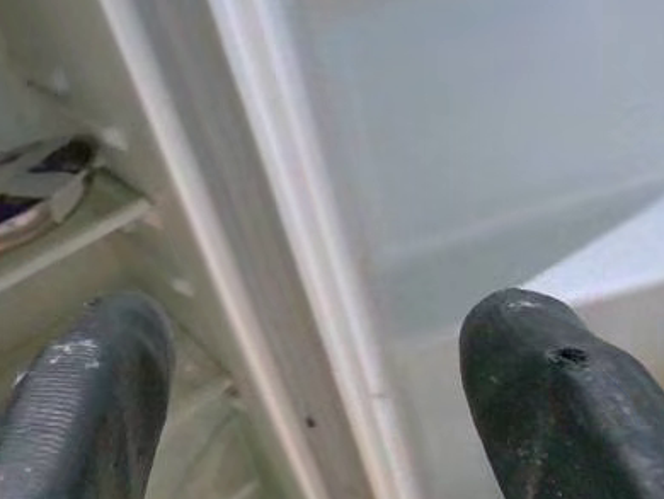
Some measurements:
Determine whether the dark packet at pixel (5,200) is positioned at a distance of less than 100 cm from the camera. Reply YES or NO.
YES
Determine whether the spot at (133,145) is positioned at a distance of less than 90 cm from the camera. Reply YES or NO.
YES
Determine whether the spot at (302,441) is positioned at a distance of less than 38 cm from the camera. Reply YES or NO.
NO
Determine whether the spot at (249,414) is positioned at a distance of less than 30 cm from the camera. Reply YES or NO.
NO
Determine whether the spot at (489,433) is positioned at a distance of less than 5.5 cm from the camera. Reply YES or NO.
NO
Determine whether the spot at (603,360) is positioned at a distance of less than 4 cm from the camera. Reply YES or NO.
NO
